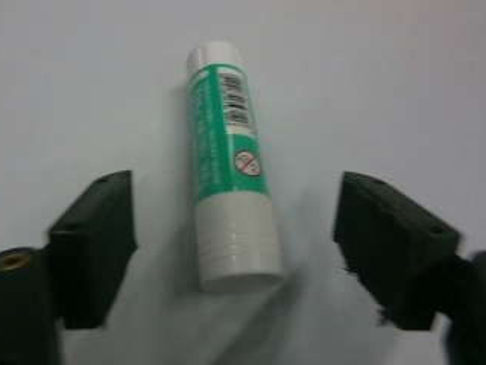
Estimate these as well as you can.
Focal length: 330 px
1. Can you estimate how wide the glue stick seen at (239, 251) actually is? (Unit: mm) Number only.
22
2. What depth does the camera see the glue stick seen at (239, 251) at? (Unit: mm) Number only.
94
